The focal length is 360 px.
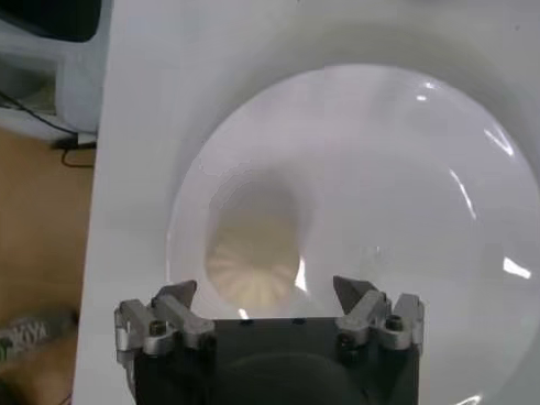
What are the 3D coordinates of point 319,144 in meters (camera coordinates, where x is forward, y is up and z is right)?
(0.315, 0.050, 0.042)

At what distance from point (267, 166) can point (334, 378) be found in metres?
0.208

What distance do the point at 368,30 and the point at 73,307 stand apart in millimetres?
1129

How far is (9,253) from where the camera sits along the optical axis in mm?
1065

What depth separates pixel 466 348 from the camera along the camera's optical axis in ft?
1.066

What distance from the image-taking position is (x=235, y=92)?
320 millimetres

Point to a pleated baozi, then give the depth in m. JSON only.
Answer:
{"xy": [252, 264], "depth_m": 0.283}

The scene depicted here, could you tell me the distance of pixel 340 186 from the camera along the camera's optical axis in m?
0.320

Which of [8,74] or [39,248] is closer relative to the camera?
[8,74]

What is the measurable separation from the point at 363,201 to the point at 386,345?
183 millimetres

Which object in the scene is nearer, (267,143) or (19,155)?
(267,143)

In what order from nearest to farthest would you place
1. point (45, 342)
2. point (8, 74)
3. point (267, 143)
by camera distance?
1. point (267, 143)
2. point (8, 74)
3. point (45, 342)

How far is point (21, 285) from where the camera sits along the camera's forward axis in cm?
106.9

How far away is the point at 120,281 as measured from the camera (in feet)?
1.045

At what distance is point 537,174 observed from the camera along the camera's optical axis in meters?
0.330

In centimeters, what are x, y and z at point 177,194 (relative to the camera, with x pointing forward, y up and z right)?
(29.7, 0.7, -7.6)

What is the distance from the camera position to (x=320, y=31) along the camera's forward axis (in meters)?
0.320

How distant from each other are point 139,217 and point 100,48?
2.160ft
